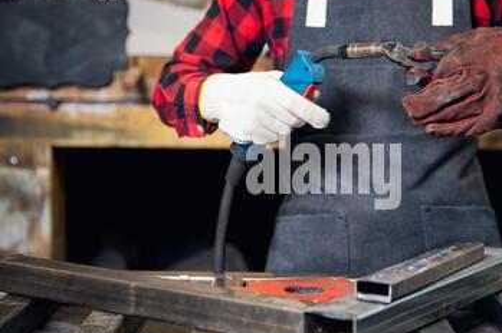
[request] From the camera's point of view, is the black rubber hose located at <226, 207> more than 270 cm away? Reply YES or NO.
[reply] NO.
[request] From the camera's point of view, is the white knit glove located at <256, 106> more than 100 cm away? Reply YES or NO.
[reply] YES.
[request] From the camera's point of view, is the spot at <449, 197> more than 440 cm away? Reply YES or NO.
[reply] NO.
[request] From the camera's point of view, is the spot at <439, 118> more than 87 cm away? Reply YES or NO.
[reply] YES.
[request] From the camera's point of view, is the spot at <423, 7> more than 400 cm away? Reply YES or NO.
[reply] NO.
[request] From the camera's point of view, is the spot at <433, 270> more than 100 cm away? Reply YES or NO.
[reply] YES.
